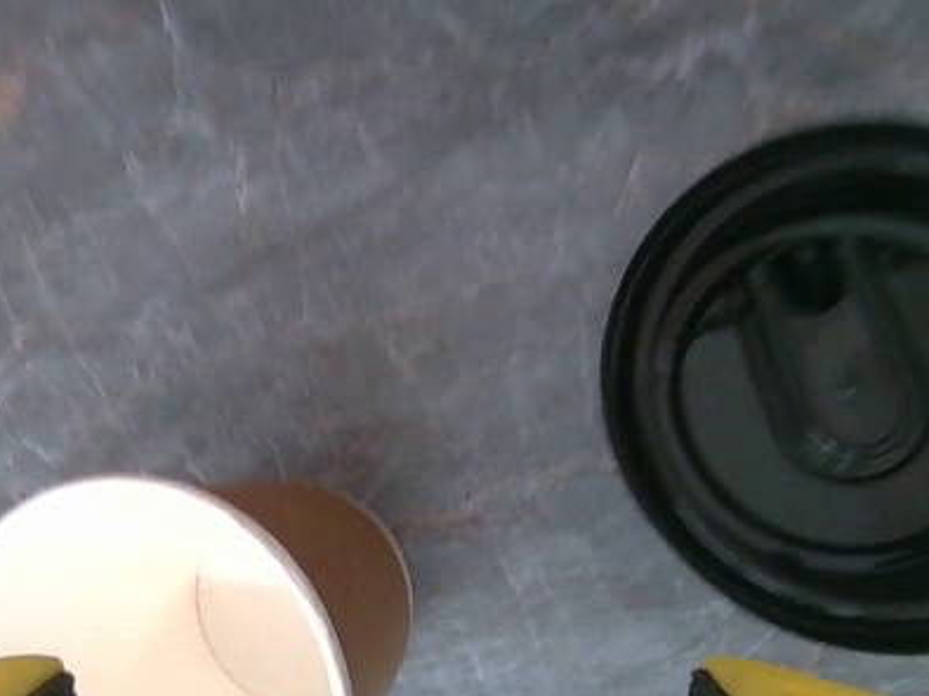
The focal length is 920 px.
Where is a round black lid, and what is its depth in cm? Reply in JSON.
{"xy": [861, 357], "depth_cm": 17.7}
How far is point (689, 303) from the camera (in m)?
0.172
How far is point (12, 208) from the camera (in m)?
0.284
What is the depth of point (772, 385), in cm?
18.1
